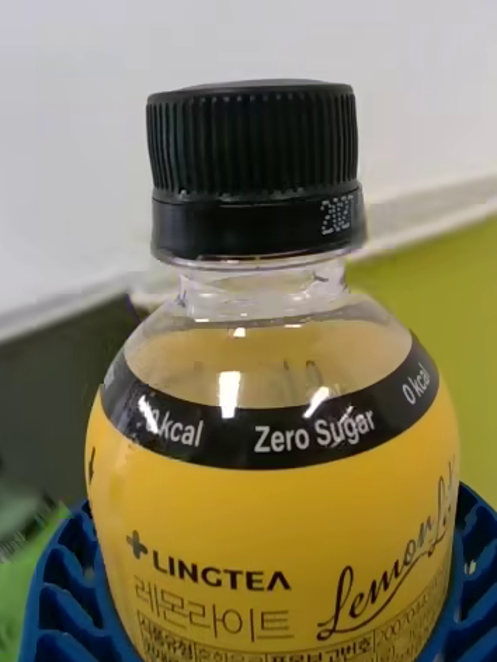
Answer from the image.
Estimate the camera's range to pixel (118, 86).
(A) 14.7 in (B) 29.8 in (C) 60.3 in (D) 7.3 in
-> (A)
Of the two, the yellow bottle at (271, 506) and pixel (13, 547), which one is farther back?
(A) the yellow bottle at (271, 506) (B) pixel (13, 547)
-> (B)
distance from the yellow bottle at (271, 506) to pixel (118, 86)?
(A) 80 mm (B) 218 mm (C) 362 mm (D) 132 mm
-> (C)
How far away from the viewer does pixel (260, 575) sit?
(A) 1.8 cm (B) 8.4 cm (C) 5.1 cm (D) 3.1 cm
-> (B)
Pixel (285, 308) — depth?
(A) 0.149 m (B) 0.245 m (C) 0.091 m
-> (C)
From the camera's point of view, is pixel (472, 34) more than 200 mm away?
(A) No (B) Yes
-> (B)
